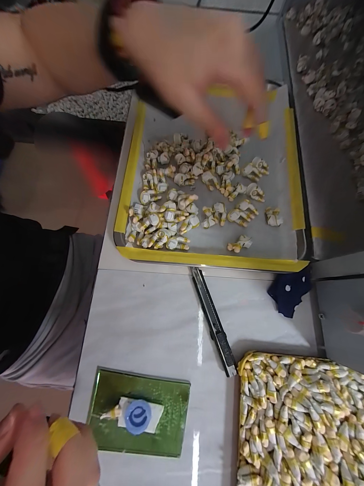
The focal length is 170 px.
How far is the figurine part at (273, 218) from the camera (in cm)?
24.9
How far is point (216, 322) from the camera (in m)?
0.206
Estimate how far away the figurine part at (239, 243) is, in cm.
23.5
